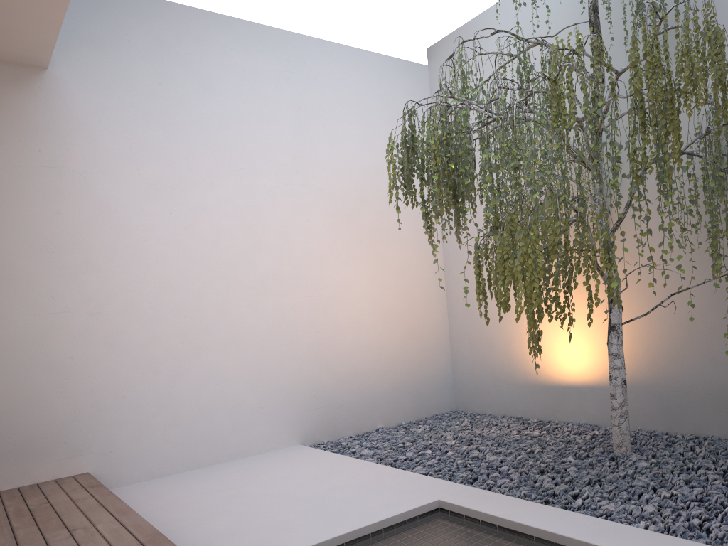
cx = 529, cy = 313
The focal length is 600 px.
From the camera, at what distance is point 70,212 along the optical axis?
12.0 ft

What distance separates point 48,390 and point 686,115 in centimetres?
415

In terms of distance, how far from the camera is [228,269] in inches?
168

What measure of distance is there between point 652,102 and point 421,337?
3447 mm

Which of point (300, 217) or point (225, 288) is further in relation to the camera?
point (300, 217)

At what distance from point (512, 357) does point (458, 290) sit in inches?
35.7

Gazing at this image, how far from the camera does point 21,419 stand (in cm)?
346

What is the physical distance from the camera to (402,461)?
3.84 metres

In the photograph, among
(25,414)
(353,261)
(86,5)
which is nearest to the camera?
(25,414)

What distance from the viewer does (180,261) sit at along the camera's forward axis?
4.06 meters

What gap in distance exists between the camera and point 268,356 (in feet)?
14.6

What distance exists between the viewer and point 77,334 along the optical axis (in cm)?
365

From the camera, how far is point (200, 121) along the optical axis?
4.18m

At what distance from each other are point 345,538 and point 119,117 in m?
3.19

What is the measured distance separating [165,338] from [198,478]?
963 mm

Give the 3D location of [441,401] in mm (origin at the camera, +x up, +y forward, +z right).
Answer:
(-809, 5502, -817)

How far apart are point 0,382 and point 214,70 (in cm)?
240

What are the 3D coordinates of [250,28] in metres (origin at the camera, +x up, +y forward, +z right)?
(2.12, 4.45, -2.14)

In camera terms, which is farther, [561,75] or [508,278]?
[561,75]

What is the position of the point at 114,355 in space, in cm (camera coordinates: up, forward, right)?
(-27, 378, -264)

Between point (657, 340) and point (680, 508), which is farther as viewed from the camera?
point (657, 340)

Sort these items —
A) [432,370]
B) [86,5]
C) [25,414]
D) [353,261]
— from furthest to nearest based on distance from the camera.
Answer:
[432,370]
[353,261]
[86,5]
[25,414]

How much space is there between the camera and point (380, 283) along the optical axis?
512cm
